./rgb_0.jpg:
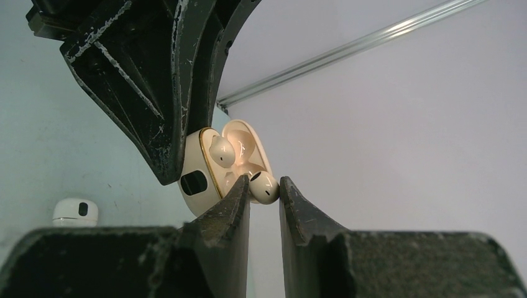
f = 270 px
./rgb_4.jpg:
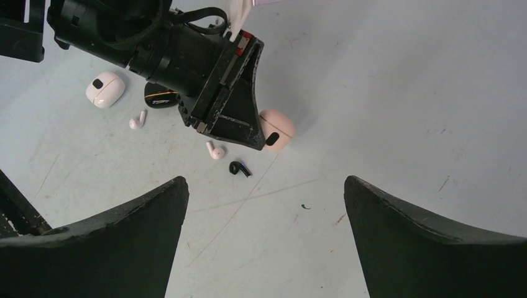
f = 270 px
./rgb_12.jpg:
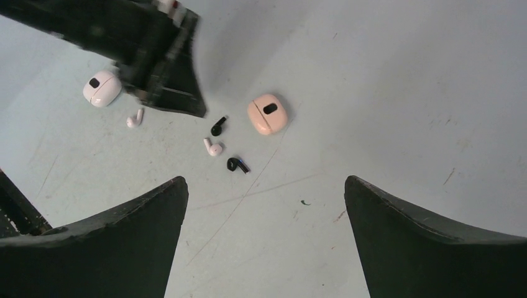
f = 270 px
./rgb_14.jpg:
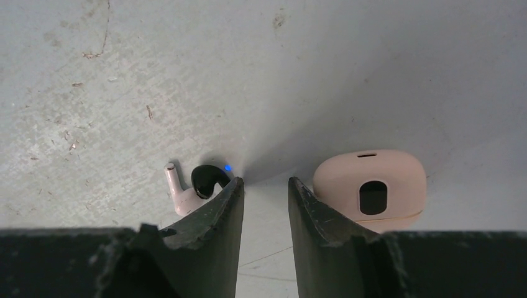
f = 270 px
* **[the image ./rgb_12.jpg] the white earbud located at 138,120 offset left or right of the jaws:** Left by 18.4 cm.
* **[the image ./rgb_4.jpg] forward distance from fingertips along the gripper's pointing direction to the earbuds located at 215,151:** 14.9 cm.
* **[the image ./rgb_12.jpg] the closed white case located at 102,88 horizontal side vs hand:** Left.
